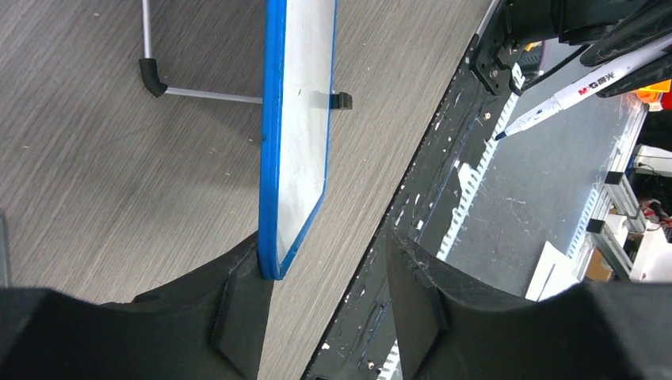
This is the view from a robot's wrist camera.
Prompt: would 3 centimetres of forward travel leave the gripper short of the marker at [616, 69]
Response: yes

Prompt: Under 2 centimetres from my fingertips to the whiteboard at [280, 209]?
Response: no

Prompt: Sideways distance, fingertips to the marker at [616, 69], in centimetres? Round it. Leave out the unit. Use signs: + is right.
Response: +13

